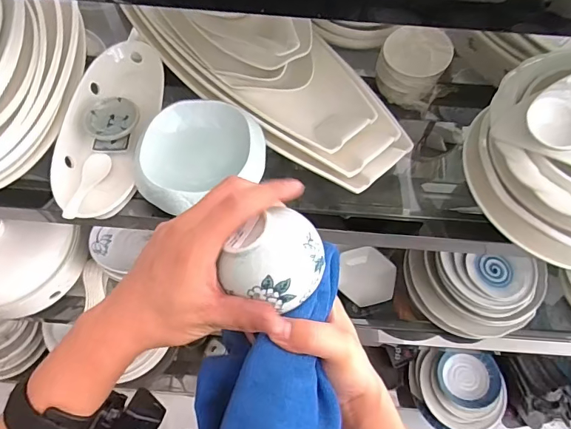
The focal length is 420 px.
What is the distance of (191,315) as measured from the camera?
290 millimetres

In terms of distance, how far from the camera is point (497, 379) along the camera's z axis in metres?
1.258

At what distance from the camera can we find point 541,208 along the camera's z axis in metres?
0.579

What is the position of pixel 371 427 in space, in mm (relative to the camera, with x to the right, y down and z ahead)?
(69, 170, 338)

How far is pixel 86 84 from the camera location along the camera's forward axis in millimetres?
701

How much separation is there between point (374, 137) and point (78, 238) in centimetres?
62.8

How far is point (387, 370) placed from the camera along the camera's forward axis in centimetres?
133.4

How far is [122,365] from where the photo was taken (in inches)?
11.93

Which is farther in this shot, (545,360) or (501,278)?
(545,360)

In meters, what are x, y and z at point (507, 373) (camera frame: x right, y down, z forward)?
(0.667, 0.476, 1.268)

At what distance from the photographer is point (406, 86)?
28.37 inches

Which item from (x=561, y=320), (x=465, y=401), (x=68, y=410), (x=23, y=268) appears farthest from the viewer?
(x=561, y=320)

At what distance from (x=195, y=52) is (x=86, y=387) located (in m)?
0.566

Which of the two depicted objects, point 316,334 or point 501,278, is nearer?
point 316,334

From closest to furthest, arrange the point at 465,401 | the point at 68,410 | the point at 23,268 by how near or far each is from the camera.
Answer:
the point at 68,410
the point at 23,268
the point at 465,401

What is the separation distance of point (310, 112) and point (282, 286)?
0.460 metres

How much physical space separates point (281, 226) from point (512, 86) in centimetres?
49.8

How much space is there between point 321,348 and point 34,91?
22.63 inches

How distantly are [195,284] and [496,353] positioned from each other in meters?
1.298

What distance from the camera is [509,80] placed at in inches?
24.30

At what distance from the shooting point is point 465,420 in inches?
47.62

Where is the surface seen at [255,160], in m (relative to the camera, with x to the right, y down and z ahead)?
(-0.043, -0.077, 0.605)

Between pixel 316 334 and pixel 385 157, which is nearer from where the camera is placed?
pixel 316 334
